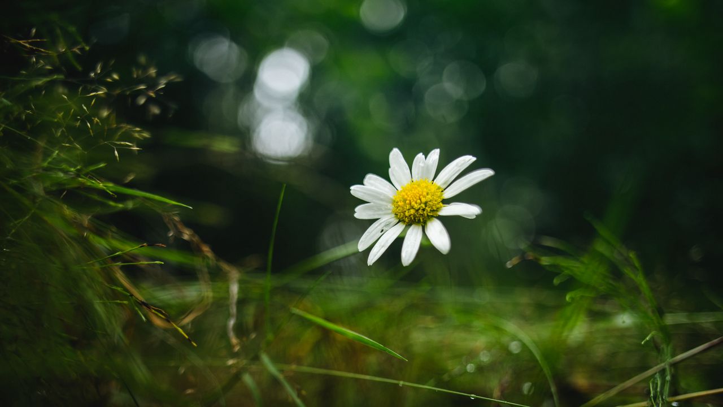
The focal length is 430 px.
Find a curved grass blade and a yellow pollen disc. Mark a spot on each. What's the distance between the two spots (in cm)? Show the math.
Curved grass blade: pixel (348, 332), depth: about 10.0 cm
Yellow pollen disc: pixel (417, 202), depth: about 11.8 cm
Gap across the image: about 3.6 cm
Depth gap = 11.8 - 10.0 = 1.8 cm
Straight-line distance = sqrt(gap across the image^2 + depth gap^2) = sqrt(3.6^2 + 1.8^2) = 4.0 cm
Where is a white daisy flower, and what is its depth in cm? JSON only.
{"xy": [413, 202], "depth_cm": 11.8}
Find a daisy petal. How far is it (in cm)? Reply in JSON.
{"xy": [467, 181], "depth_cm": 11.3}
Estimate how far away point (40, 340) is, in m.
0.106
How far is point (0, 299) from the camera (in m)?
0.102
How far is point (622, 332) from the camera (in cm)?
14.7
